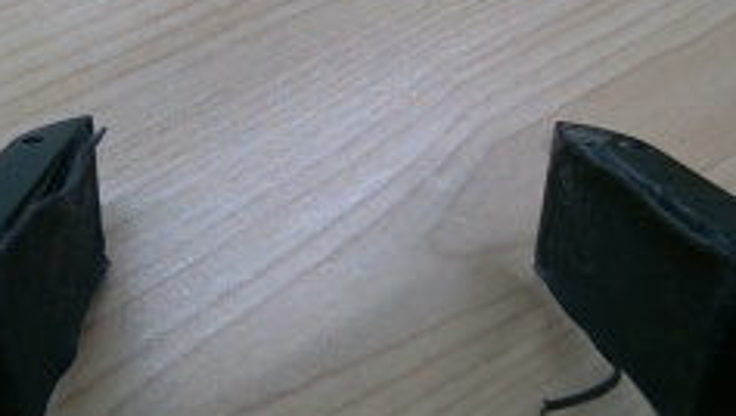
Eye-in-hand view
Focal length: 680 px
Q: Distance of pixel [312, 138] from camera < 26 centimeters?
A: yes
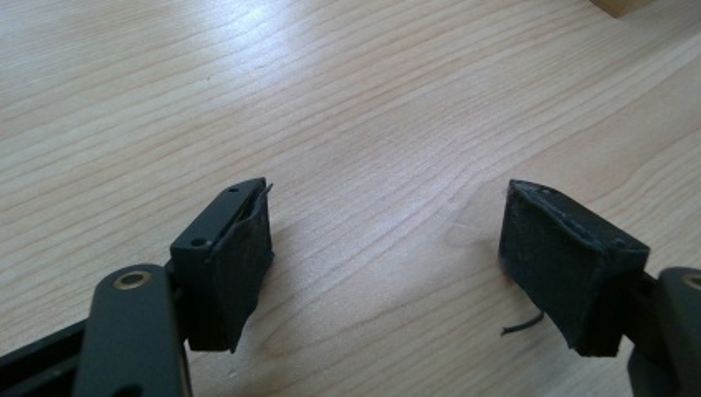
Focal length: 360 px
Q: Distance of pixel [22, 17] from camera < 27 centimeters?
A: yes
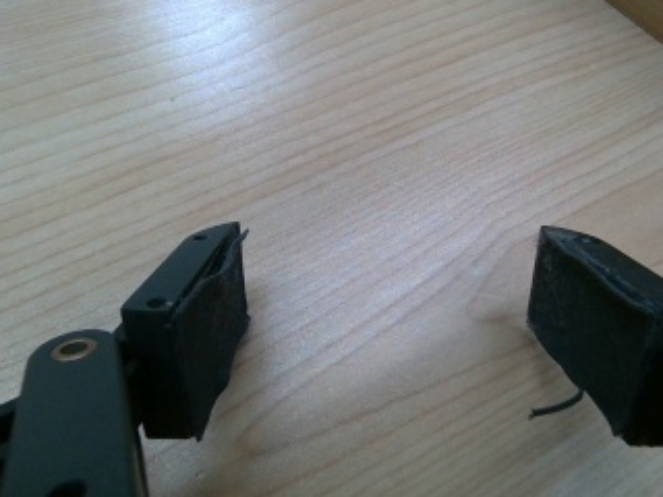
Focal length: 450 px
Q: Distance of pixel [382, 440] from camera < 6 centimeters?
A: no
